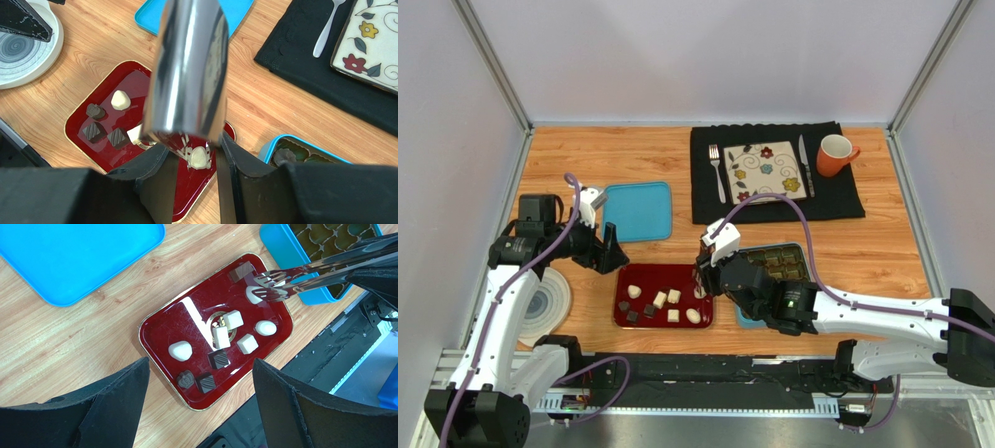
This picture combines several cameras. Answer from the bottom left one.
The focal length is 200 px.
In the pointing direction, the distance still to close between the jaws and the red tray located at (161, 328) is 12cm.
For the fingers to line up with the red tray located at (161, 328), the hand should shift 6cm to the left.
